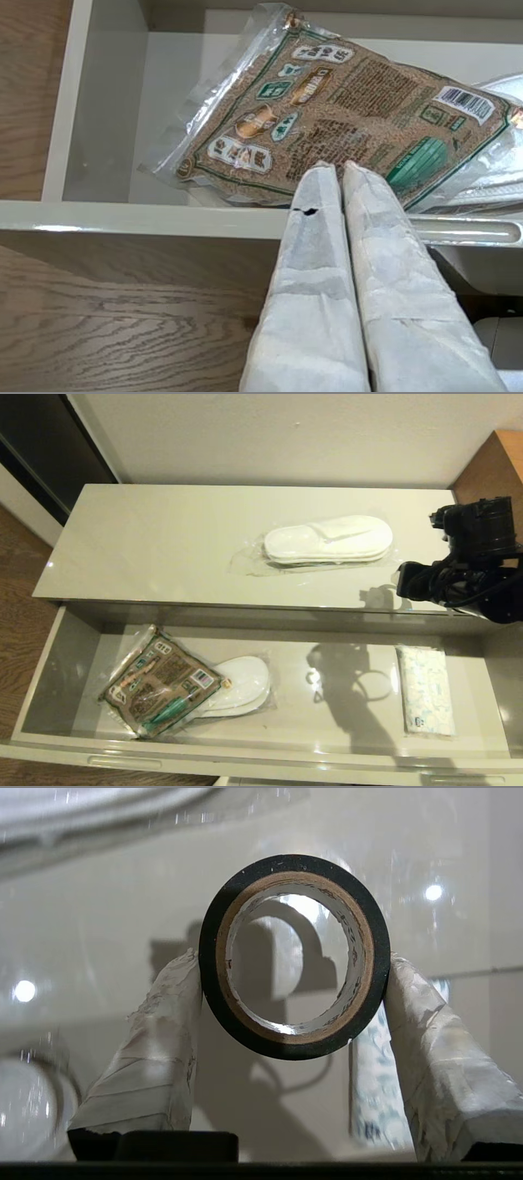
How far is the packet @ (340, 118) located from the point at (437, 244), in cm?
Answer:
About 21.3 cm.
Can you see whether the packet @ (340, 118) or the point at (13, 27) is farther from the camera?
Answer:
The point at (13, 27).
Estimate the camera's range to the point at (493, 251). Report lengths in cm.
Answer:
About 32.3 cm.
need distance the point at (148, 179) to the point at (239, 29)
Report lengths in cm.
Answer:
About 19.9 cm.
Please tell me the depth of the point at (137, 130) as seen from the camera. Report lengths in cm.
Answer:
About 59.0 cm.
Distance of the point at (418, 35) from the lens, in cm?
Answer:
About 60.6 cm.
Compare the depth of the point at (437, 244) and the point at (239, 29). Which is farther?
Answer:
The point at (239, 29).
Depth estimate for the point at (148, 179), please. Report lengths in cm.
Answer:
About 57.2 cm.
